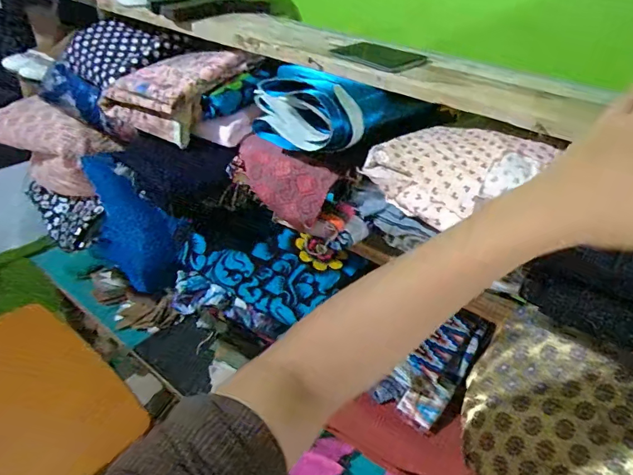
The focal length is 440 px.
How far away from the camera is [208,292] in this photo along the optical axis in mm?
715

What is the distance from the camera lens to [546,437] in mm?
369

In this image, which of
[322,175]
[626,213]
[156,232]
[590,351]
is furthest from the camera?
[156,232]

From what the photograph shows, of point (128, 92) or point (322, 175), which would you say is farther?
point (128, 92)

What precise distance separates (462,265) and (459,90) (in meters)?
0.253

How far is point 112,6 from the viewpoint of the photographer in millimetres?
754

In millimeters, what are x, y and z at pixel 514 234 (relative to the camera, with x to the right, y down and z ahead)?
(119, -2, 260)

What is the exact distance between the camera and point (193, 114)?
2.113 feet

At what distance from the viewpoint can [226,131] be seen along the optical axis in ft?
2.114

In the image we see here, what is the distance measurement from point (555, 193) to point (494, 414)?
245mm

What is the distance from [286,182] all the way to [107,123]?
41.9 centimetres

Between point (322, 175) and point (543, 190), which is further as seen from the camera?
point (322, 175)

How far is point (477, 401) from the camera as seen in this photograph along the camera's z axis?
0.423 m

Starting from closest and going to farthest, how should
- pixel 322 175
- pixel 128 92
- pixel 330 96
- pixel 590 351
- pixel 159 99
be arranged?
pixel 590 351 < pixel 330 96 < pixel 322 175 < pixel 159 99 < pixel 128 92

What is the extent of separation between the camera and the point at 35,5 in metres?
0.974

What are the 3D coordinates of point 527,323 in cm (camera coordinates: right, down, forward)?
(21.5, 8.7, 43.8)

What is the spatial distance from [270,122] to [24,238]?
1.051 metres

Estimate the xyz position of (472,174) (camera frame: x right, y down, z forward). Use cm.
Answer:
(15.0, -6.1, 41.6)

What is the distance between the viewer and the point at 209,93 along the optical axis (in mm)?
642

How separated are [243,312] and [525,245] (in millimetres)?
489

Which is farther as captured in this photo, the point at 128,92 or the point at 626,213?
the point at 128,92

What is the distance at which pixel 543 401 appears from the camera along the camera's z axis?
0.385 metres

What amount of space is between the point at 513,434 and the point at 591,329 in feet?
0.394
